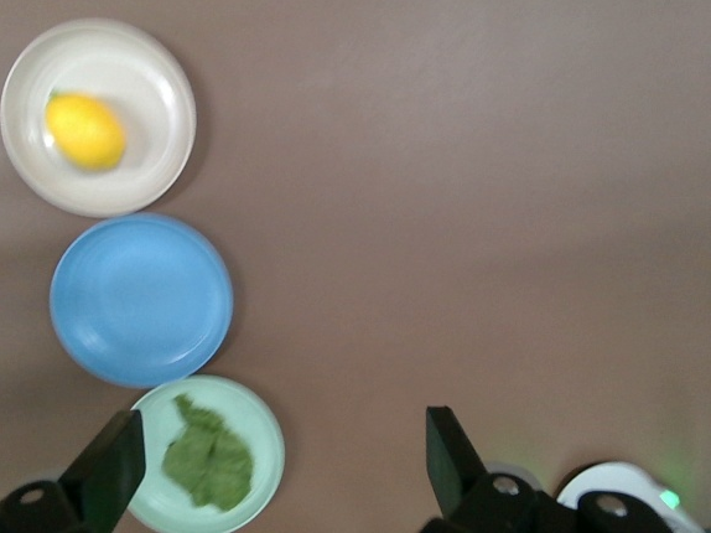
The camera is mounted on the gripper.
Q1. Which way is the lemon from the fingertips, left or right, and how far?
Options: right 22.0 centimeters | left 22.0 centimeters
A1. left 22.0 centimeters

Q2. Which way is the mint plate at [254, 424] from the fingertips, left or right, and how far?
Options: left 6.1 centimeters | right 6.1 centimeters
A2. left 6.1 centimeters

Q3. Which way is the cream plate at [146, 81] from the fingertips, left or right, and how far?
Options: left 16.7 centimeters | right 16.7 centimeters
A3. left 16.7 centimeters

Q4. I'd like to know the vertical offset, gripper frame, from my fingers' line to the mint plate at [254, 424].
Options: down 21.1 centimeters | up 21.1 centimeters
A4. down 21.1 centimeters

Q5. Moving forward 24 centimeters along where it's aimed, does the hand stay short of the lemon?
Options: No | Yes
A5. Yes

Q6. What's the range from the camera to the mint plate at [254, 424]?
Options: 246.4 centimeters | 118.8 centimeters | 57.3 centimeters
A6. 57.3 centimeters

Q7. The cream plate at [146, 81]: still ahead of the fingertips after they advance 50 centimeters in the direction they face?
Options: No | Yes
A7. No

